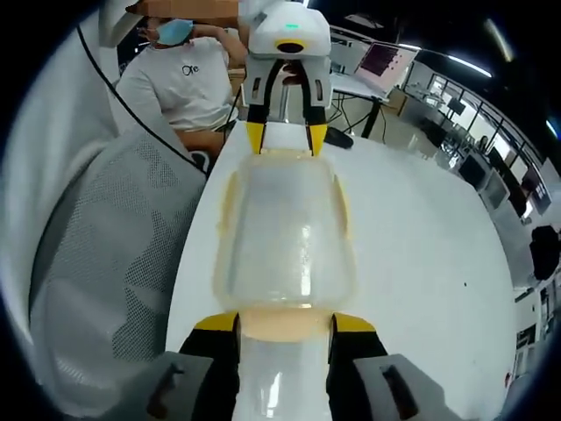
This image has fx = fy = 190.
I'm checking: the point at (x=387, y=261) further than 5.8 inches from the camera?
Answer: yes
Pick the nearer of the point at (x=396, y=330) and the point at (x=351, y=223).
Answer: the point at (x=396, y=330)
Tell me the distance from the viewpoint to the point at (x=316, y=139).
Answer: 8.1 inches
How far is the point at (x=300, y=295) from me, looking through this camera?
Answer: 6.5 inches
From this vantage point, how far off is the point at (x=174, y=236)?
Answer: 10.3 inches
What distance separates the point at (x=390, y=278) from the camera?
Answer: 10.2 inches
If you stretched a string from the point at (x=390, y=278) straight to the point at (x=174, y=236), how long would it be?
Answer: 14.2 inches
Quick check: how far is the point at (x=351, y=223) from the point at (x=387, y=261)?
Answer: 3.7 inches
